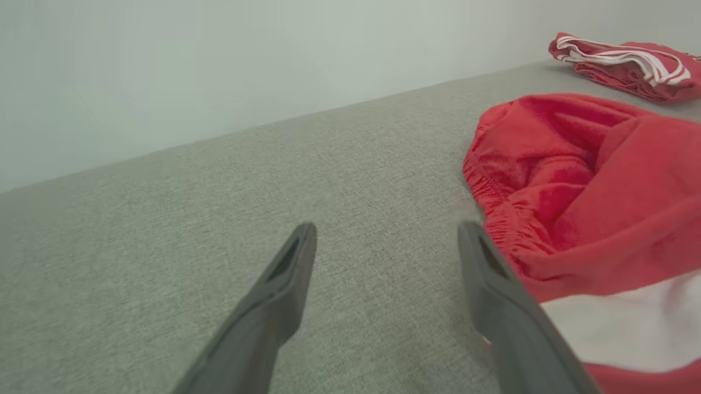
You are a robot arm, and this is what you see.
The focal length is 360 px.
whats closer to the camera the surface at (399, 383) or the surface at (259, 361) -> The surface at (259, 361)
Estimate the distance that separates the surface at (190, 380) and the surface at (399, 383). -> Approx. 100 mm
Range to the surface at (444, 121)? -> Approx. 322 mm
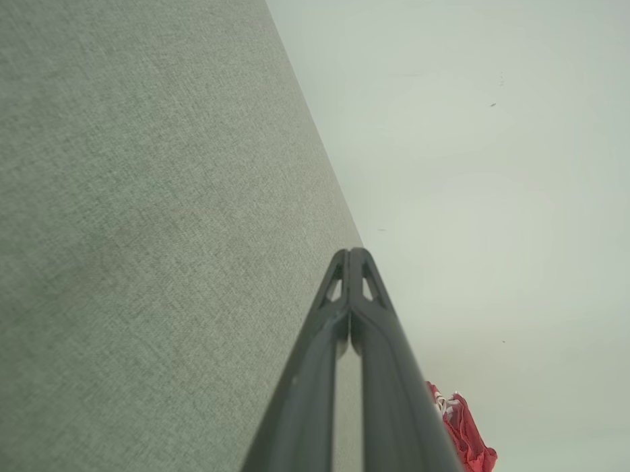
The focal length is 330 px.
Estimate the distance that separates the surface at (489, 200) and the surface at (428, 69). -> Approx. 219 mm
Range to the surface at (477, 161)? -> Approx. 476 mm
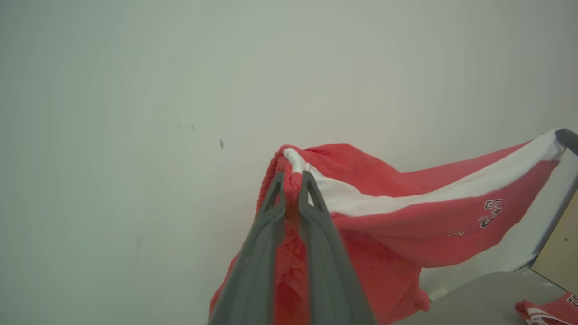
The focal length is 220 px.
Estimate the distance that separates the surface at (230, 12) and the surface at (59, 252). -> Approx. 308 mm
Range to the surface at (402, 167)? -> Approx. 396 mm
